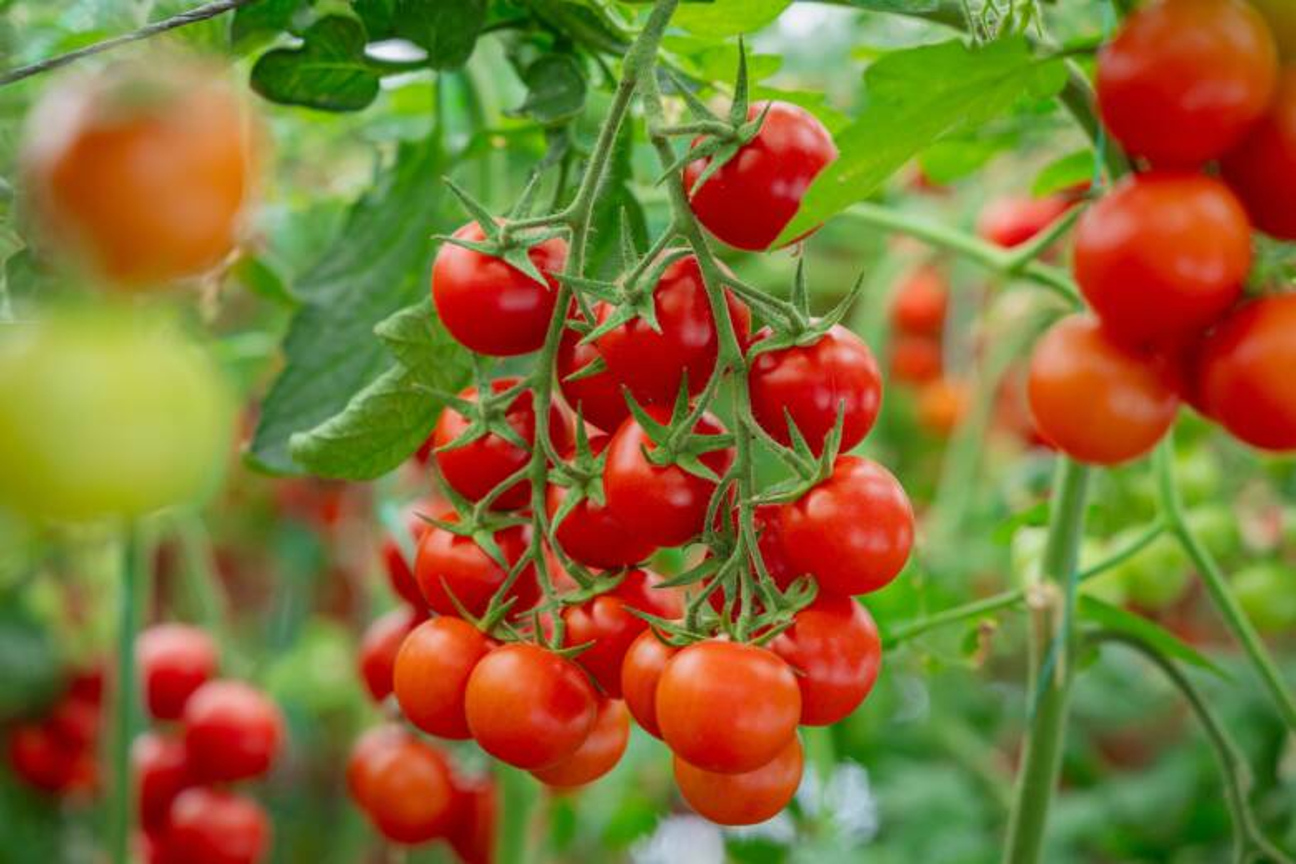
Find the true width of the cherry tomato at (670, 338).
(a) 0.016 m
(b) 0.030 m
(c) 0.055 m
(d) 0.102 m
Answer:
b
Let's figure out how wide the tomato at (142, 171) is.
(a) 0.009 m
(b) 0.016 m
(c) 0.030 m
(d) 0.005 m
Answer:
c
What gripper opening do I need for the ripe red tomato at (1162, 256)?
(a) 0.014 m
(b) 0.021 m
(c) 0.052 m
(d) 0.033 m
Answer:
d
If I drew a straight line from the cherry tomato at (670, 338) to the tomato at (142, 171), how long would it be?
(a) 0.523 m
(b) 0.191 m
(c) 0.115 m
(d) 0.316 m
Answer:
b
